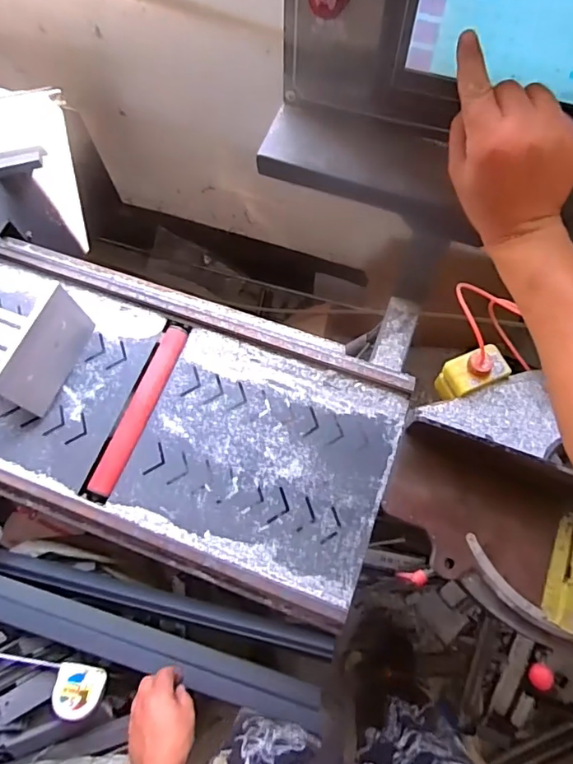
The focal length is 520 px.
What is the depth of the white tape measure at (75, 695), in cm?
74.9
